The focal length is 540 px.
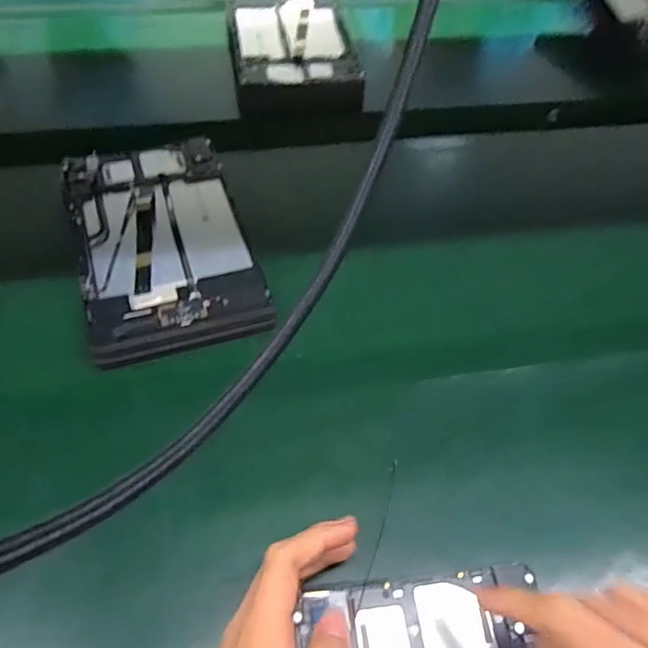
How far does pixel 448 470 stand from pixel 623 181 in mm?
1388

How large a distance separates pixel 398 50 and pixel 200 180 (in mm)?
719

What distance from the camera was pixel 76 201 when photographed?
0.52 metres

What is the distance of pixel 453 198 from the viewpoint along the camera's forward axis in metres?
1.62

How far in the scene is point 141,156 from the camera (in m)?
0.57

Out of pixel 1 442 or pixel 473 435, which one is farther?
pixel 1 442

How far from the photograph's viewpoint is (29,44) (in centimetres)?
106.1

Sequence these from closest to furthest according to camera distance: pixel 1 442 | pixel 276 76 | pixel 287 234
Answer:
pixel 287 234 < pixel 1 442 < pixel 276 76

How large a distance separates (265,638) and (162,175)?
0.45m

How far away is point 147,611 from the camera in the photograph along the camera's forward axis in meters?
0.33

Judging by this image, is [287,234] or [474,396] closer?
[474,396]

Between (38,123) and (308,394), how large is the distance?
42.26 inches

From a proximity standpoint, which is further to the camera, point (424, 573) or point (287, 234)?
point (287, 234)

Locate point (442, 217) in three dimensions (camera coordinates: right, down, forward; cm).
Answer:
(35.2, -30.7, 165.1)

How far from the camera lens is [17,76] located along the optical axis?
3.719ft

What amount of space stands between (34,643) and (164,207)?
37.4 centimetres

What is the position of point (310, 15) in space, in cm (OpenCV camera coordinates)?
(-2.1, -41.4, 77.8)

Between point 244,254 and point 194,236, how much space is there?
5.3 centimetres

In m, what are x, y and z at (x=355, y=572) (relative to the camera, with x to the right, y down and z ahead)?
(0.020, 0.165, 0.337)

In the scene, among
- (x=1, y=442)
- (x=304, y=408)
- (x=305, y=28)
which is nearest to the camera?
(x=304, y=408)

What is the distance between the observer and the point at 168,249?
0.49 meters

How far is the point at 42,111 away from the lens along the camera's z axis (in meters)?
1.19

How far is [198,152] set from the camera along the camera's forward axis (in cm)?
57.8
